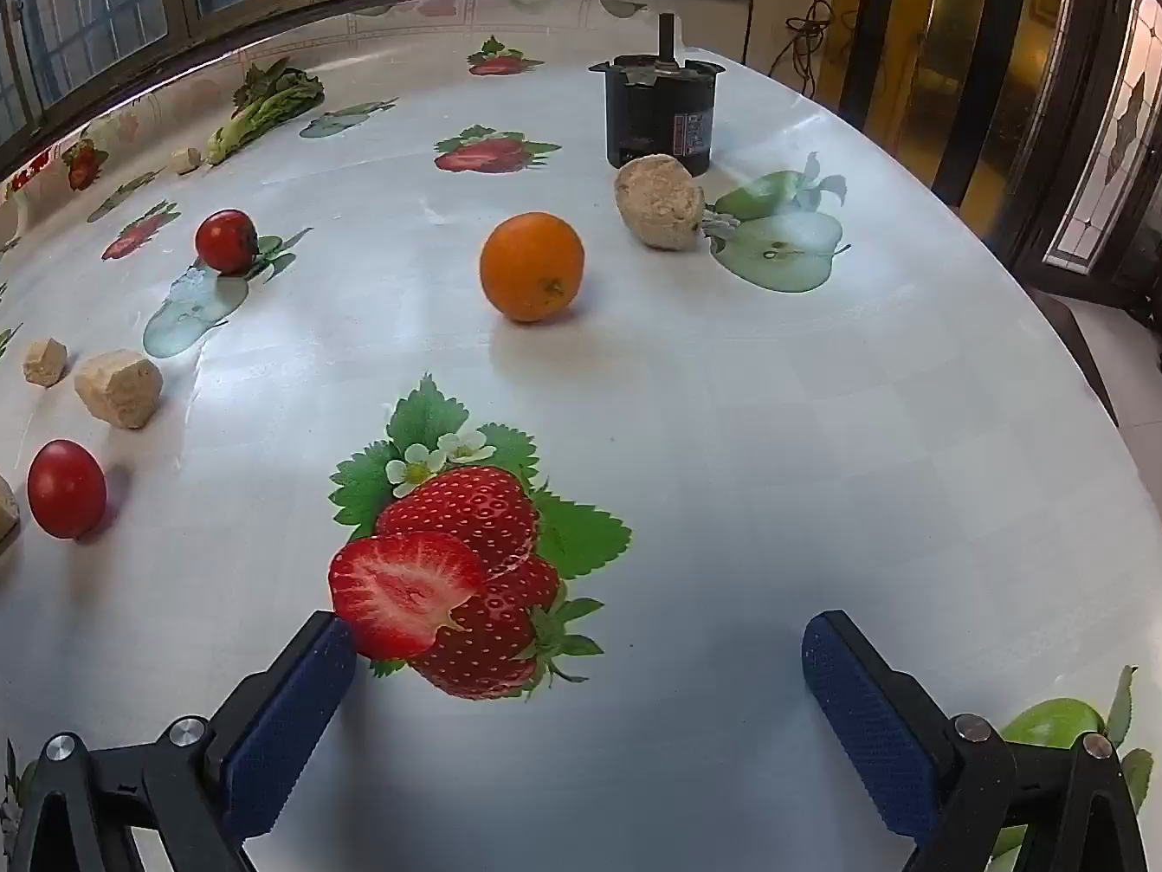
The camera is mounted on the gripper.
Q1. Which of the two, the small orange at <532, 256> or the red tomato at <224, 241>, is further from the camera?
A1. Between the red tomato at <224, 241> and the small orange at <532, 256>, the one that lies farther from the camera is the red tomato.

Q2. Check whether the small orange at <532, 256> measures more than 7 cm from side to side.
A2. no

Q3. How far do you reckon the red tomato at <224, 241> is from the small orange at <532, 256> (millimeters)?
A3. Taking depth into account, the red tomato at <224, 241> and the small orange at <532, 256> are 159 mm apart.

